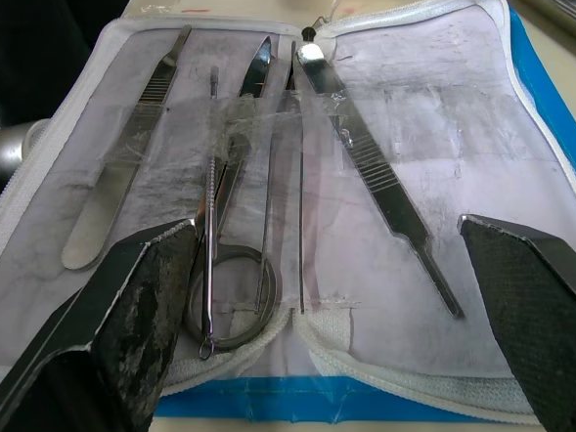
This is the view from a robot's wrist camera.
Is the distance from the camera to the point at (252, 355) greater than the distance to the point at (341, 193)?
no

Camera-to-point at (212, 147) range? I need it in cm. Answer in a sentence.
I'd say 12.3 centimeters.

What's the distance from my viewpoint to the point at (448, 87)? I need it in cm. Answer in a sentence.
The point at (448, 87) sits about 13.1 centimeters away.

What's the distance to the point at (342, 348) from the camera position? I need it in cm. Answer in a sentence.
It's roughly 8.2 centimeters from the lens.

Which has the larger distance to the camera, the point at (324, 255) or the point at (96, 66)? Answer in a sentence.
That's the point at (96, 66).

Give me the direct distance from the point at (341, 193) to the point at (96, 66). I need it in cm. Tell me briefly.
Roughly 12.2 centimeters.

